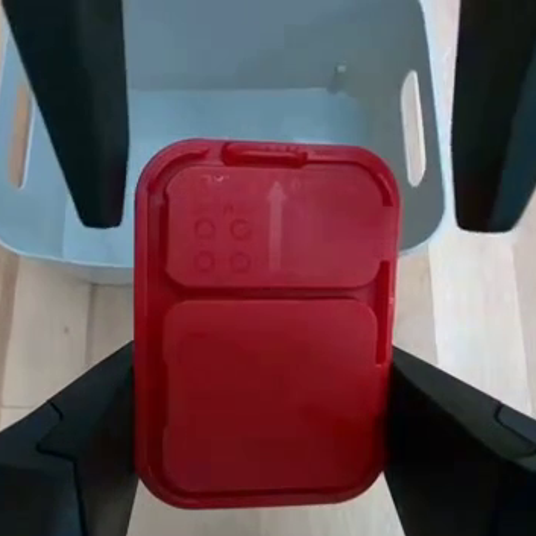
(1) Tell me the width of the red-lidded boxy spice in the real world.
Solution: About 1.8 in
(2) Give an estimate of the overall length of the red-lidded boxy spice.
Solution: About 2.5 in
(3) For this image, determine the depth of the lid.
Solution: About 3.3 in
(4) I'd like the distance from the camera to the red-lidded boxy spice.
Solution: About 3.3 in
